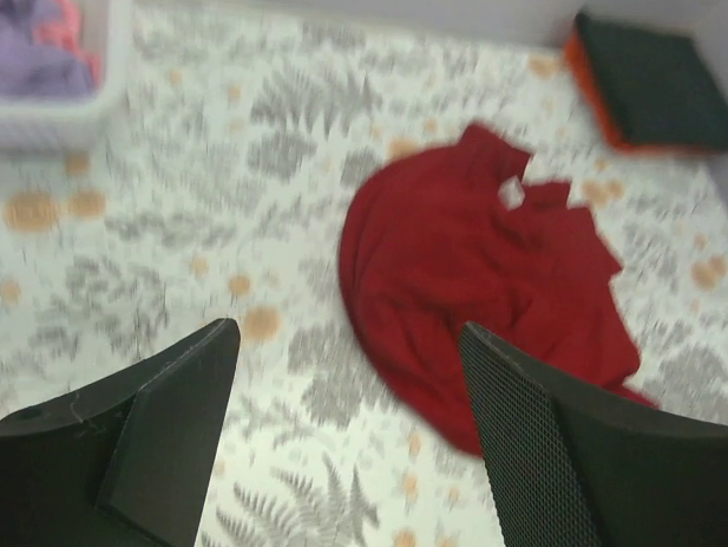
Measured from the camera, the point at <432, 334> is 16.5 in away.
The range from the camera to the point at <83, 200> is 14.8 in.
The segment joining the point at <432, 334> and the point at <625, 330> has a length of 9.5 in.
The Euclidean distance from the point at <2, 175> to the point at <456, 219> measures 15.3 in.
The range from the camera to the point at <460, 287> is 16.4 in.
Going straight from the point at <296, 137> to the point at <460, 287> covers 8.8 in.
Between the point at <625, 330> and the point at <2, 175>, the greater distance from the camera belongs to the point at <625, 330>.
